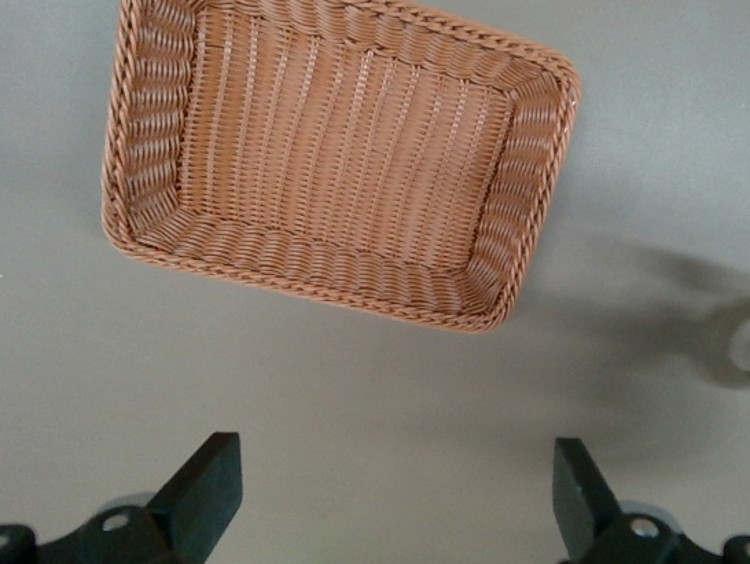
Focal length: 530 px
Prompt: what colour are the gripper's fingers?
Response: black

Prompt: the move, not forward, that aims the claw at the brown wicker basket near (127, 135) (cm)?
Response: 21.8 cm to the left and 13.8 cm up.

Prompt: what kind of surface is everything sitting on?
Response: it's a plain, smooth grey surface.

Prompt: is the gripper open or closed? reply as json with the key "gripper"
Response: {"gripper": "open"}

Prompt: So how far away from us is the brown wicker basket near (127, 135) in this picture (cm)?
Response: 39.5 cm.

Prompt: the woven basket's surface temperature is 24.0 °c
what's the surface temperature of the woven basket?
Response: the woven basket's surface temperature is 24.0 °c.

